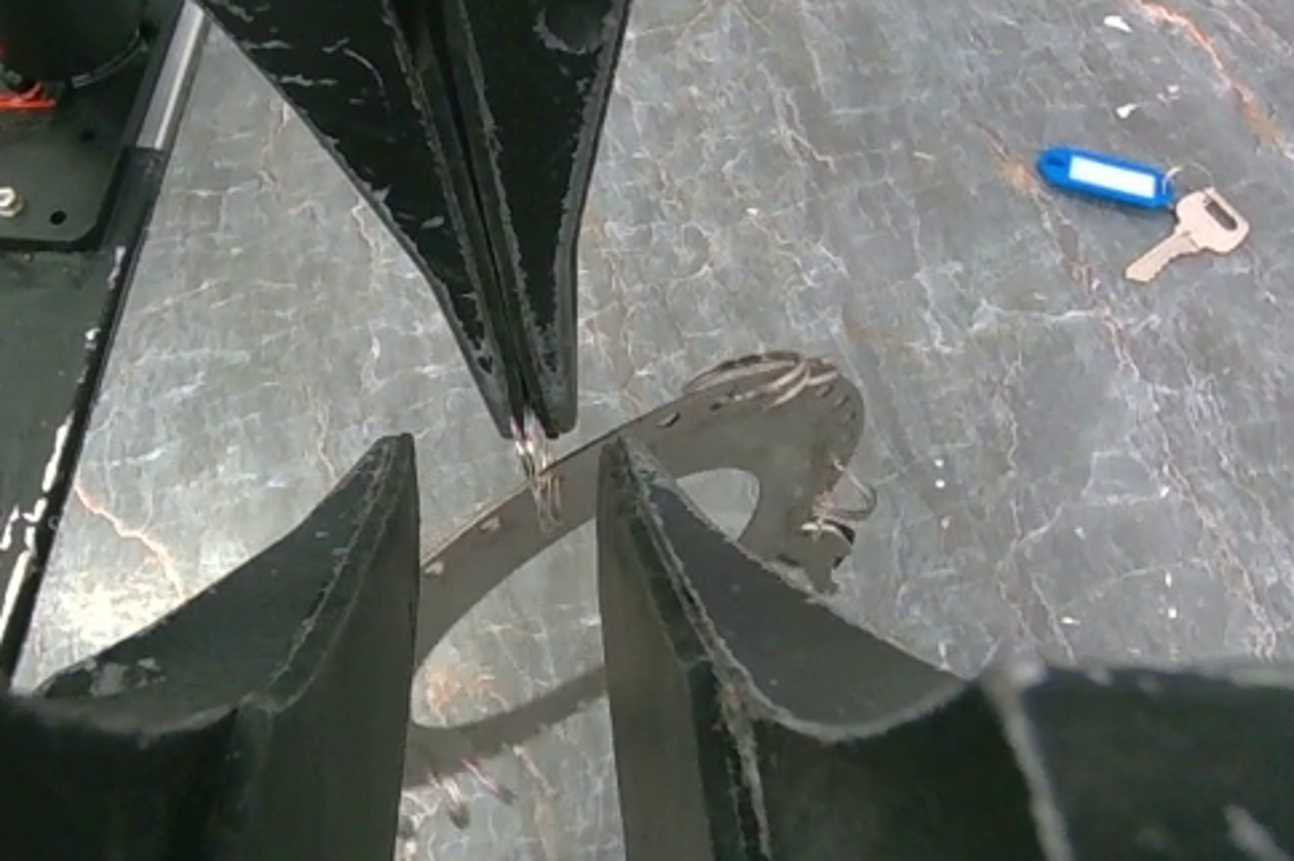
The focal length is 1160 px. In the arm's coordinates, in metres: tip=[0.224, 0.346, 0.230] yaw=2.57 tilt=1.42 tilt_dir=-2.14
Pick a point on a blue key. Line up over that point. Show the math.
Blue key: at (1094, 175)
Where the gripper would land: (522, 765)
Error right in the image ≈ 0.215 m
Error up in the image ≈ 0.206 m
Image right, in the arm's axes = (cos(yaw), sin(yaw)) = (cos(2.57), sin(2.57)) = (-0.841, 0.541)
Image up, in the arm's axes = (-sin(yaw), cos(yaw)) = (-0.541, -0.841)
Move = error right × image right + error up × image up = 0.215 × (-0.841, 0.541) + 0.206 × (-0.541, -0.841) = (-0.292, -0.057) m
Target = tip + move = (0.224, 0.346) + (-0.292, -0.057) = (-0.068, 0.289) m
Length of the move = √((-0.292)² + (-0.057)²) = 0.298 m
Lined up already (within 0.02 m)? 0.298 ≥ 0.02, so no
